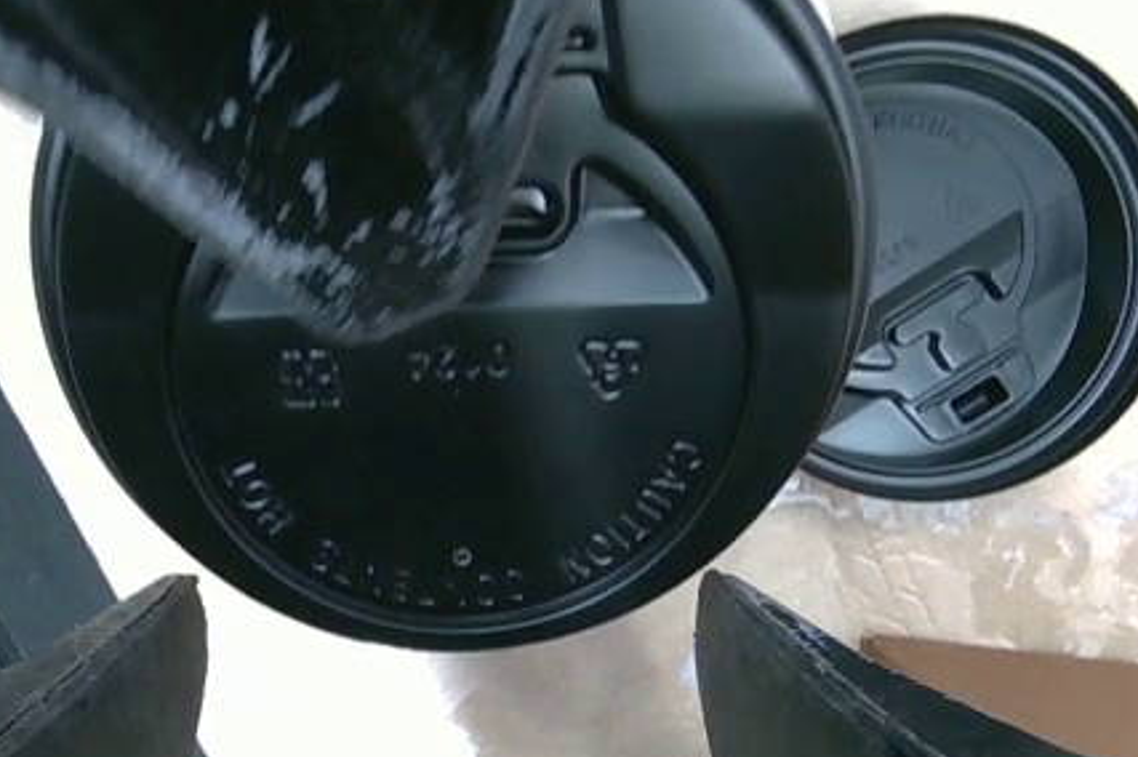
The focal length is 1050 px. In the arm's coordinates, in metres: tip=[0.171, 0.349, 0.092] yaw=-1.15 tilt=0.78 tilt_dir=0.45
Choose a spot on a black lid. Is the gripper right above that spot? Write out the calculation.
Black lid: at (1027, 289)
Going straight down, the gripper lands at: (448, 598)
Gap right in the image: about 0.114 m
Gap up in the image: about 0.049 m
Image right, in the arm's axes = (cos(yaw), sin(yaw)) = (cos(-1.15), sin(-1.15)) = (0.408, -0.913)
Image up, in the arm's axes = (-sin(yaw), cos(yaw)) = (0.913, 0.408)
Move = gap right * image right + gap up * image up = 0.114 * (0.408, -0.913) + 0.049 * (0.913, 0.408) = (0.091, -0.084) m
New position = tip + move = (0.171, 0.349) + (0.091, -0.084) = (0.262, 0.265) m
Distance to move = sqrt(0.091^2 + (-0.084)^2) = 0.124 m
Lined up (within 0.02 m)? 0.124 >= 0.02, so no
